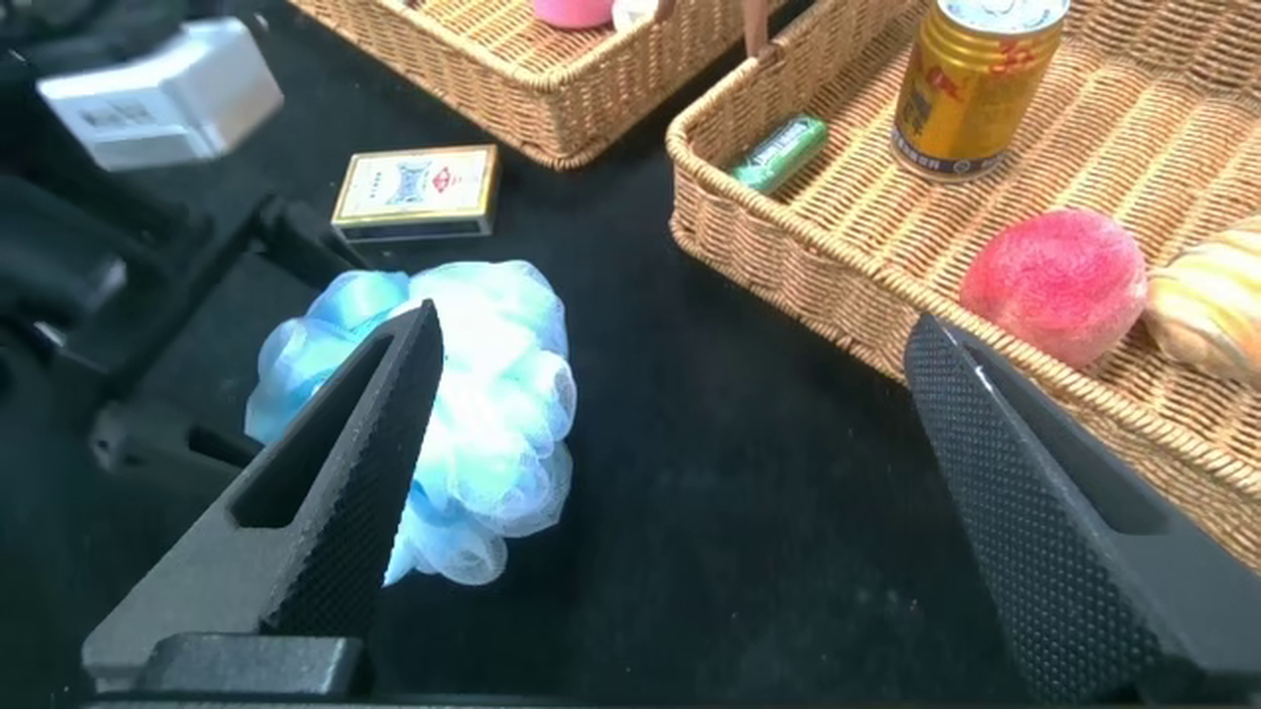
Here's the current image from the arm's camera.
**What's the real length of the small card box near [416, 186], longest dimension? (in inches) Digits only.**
3.9

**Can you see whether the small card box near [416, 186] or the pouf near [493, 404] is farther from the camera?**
small card box

